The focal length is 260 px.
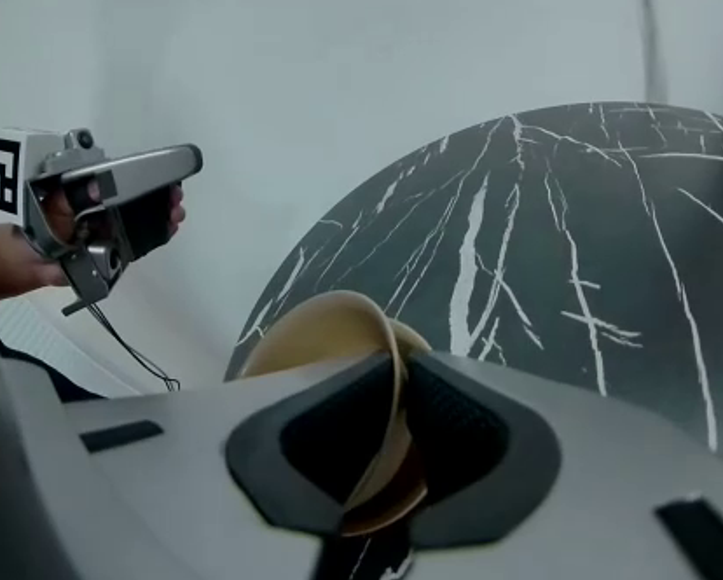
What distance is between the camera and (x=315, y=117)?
503 mm

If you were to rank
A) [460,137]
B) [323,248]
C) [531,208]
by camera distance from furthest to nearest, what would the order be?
[460,137], [323,248], [531,208]

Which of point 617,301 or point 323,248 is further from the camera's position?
point 323,248

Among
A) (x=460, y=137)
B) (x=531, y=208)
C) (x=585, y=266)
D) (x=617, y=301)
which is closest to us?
(x=617, y=301)

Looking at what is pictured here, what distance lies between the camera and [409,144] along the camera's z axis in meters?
0.551

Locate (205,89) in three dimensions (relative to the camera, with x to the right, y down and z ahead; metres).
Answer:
(-0.372, -0.420, 0.441)

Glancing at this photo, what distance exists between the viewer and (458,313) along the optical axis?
199 millimetres

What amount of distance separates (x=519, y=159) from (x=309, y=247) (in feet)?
1.034

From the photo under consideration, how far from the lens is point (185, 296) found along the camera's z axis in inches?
30.00

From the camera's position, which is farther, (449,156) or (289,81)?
(289,81)

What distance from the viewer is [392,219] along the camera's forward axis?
0.319 m

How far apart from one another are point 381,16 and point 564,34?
18.75 inches

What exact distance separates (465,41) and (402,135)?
0.877 ft

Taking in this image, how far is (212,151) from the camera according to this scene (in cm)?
54.2

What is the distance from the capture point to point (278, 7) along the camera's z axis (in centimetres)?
33.0

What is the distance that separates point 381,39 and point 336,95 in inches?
6.21

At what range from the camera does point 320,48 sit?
0.395 metres

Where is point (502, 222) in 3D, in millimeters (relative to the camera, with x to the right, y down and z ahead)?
(141, -63, 232)

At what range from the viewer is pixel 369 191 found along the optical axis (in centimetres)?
39.6

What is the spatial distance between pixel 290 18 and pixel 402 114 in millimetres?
326

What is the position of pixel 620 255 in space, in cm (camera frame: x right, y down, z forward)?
(20.6, -1.5, 15.0)

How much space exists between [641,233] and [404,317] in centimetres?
22.3

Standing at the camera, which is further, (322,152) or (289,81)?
(322,152)
